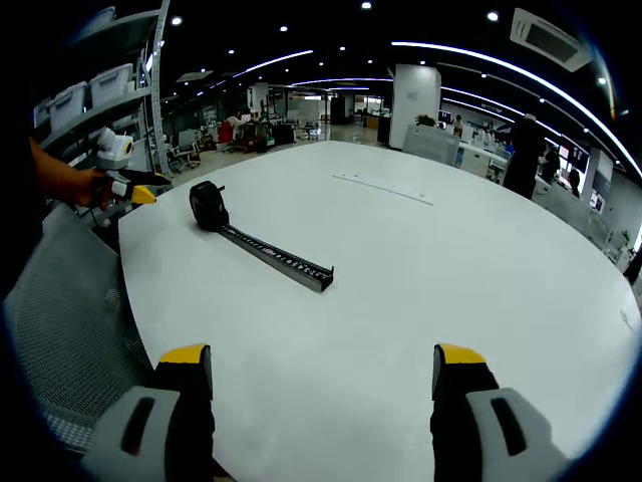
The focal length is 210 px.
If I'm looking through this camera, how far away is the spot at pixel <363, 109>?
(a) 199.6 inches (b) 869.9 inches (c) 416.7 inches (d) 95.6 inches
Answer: a
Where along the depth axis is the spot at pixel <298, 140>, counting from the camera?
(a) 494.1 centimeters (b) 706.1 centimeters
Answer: a
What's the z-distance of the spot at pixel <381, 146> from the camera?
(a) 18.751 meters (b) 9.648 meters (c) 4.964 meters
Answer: c
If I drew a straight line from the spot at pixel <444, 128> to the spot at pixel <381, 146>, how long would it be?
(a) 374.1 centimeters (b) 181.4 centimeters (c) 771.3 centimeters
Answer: b
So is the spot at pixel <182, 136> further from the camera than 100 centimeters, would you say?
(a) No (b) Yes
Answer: b
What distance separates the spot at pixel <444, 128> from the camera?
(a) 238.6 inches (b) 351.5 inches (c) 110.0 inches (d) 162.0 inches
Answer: d
